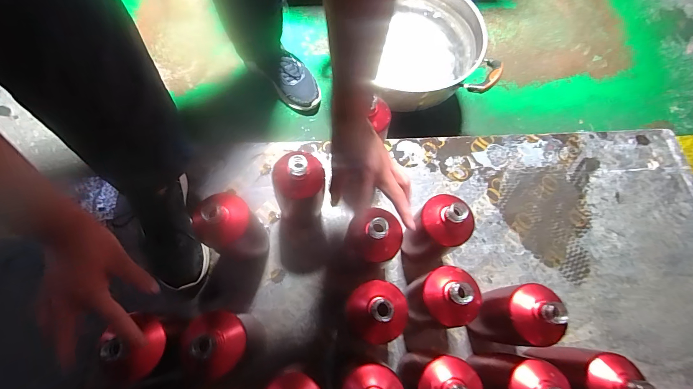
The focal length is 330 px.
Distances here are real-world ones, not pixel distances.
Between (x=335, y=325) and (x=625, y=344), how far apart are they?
51.5 cm

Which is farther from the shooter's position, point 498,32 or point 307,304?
point 498,32

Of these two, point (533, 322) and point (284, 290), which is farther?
point (284, 290)

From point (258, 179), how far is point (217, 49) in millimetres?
459

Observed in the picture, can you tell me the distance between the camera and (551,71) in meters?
0.964

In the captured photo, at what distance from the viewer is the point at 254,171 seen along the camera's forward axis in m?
0.677

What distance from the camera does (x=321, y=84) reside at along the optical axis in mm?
897

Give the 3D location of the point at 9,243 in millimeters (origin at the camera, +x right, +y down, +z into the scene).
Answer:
(-738, 108, 718)

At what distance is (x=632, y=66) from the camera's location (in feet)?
3.090

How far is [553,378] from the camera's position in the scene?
1.304 feet

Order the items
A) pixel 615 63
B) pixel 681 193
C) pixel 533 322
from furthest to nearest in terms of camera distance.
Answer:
pixel 615 63, pixel 681 193, pixel 533 322

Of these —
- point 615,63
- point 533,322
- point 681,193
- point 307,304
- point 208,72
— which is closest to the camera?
point 533,322

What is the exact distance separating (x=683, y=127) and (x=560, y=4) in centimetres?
50.6

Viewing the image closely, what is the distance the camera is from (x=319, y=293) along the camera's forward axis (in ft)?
1.959

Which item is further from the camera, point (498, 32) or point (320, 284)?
point (498, 32)

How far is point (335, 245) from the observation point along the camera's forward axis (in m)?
0.630

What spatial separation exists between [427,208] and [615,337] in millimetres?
433

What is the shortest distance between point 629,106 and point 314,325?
1.032 meters

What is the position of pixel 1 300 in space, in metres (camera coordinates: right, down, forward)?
(-0.715, 0.220, 0.681)

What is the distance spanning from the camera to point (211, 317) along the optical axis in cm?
43.8

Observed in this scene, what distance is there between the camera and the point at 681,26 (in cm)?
101.6

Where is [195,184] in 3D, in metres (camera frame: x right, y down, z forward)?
(-0.298, -0.019, 0.650)

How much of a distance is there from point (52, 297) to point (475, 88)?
731mm
